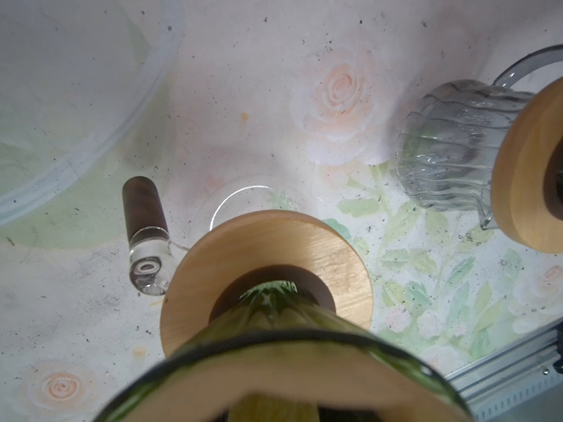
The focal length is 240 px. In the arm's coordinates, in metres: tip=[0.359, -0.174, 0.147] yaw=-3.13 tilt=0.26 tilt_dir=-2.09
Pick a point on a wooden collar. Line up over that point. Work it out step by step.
Wooden collar: pixel (267, 252)
Where the gripper would land: (253, 223)
Offset right in the image: about -0.001 m
Offset up in the image: about 0.028 m (as if seen from straight overhead; perspective puts the point's pixel below the landing spot)
Image right, in the arm's axes = (cos(yaw), sin(yaw)) = (cos(-3.13), sin(-3.13)) = (-1.000, -0.012)
Image up, in the arm's axes = (-sin(yaw), cos(yaw)) = (0.012, -1.000)
Move = offset right * image right + offset up * image up = -0.001 * (-1.000, -0.012) + 0.028 * (0.012, -1.000) = (0.001, -0.028) m
Goal = tip + move = (0.359, -0.174) + (0.001, -0.028) = (0.360, -0.202) m
Distance to move = sqrt(0.001^2 + (-0.028)^2) = 0.028 m
Lined up before the move (within 0.02 m)? 0.028 >= 0.02, so no
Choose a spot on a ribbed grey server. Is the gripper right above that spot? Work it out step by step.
Ribbed grey server: pixel (450, 146)
Where the gripper would land: (253, 223)
Offset right in the image: about 0.146 m
Offset up in the image: about 0.067 m
Image right, in the arm's axes = (cos(yaw), sin(yaw)) = (cos(-3.13), sin(-3.13)) = (-1.000, -0.012)
Image up, in the arm's axes = (-sin(yaw), cos(yaw)) = (0.012, -1.000)
Move = offset right * image right + offset up * image up = 0.146 * (-1.000, -0.012) + 0.067 * (0.012, -1.000) = (-0.145, -0.069) m
Goal = tip + move = (0.359, -0.174) + (-0.145, -0.069) = (0.214, -0.243) m
Distance to move = sqrt((-0.145)^2 + (-0.069)^2) = 0.161 m
Lined up (within 0.02 m)? 0.161 >= 0.02, so no
